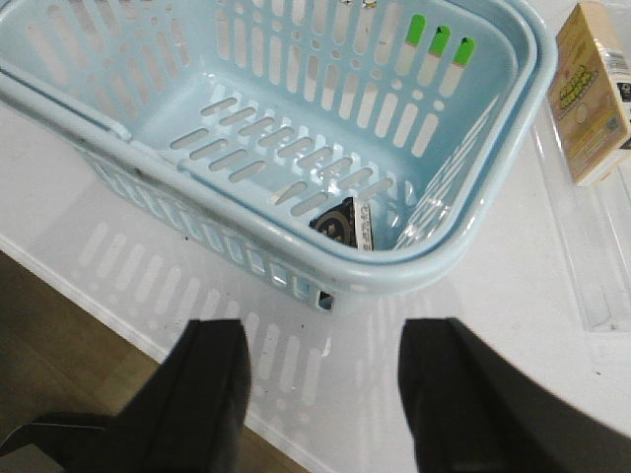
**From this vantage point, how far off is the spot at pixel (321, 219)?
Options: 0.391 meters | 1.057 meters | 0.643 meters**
0.391 meters

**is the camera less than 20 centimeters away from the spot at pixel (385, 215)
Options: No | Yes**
No

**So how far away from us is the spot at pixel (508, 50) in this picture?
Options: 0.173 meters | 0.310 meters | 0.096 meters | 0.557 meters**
0.310 meters

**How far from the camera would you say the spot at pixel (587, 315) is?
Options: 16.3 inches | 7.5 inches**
16.3 inches

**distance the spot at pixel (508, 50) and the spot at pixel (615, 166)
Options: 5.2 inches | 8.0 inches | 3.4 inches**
8.0 inches

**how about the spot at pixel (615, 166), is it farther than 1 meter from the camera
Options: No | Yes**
No

